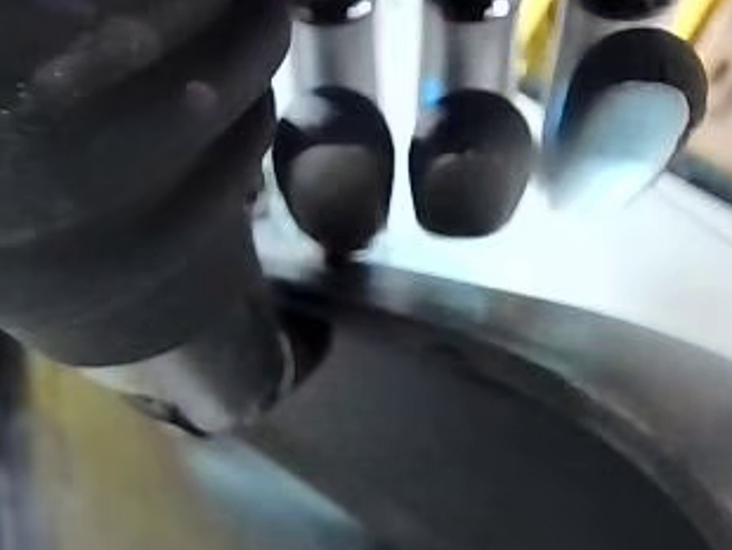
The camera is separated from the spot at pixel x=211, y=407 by 9.8 cm.
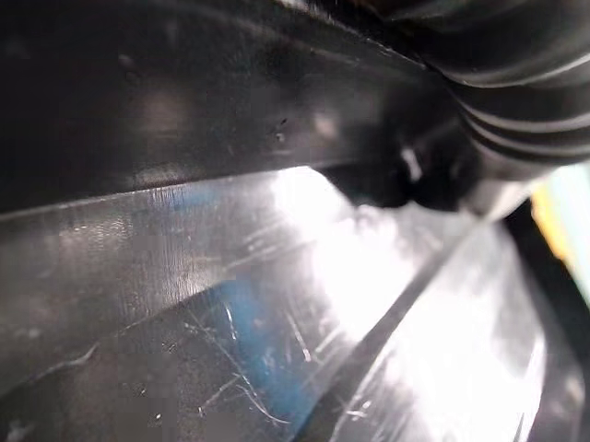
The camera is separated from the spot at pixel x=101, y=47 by 5.3 cm.
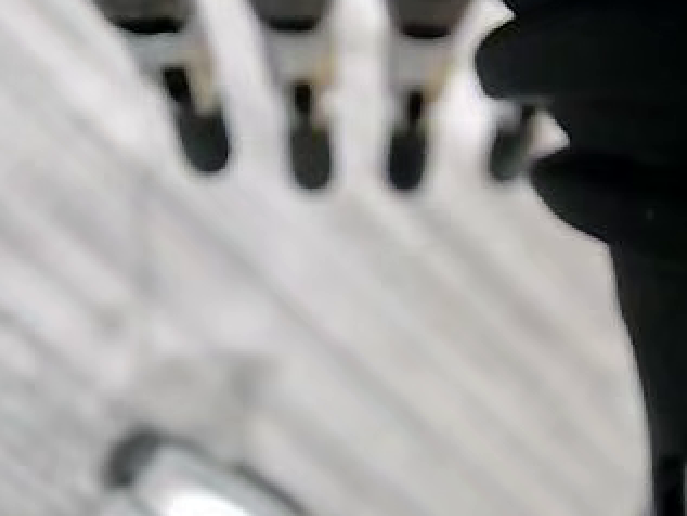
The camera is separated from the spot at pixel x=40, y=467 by 48.8 cm.
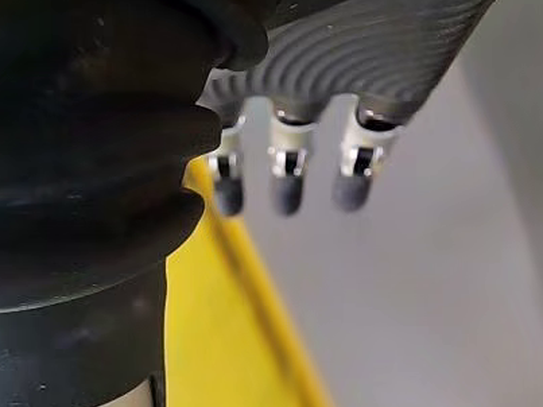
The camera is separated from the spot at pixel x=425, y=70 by 10.7 cm.
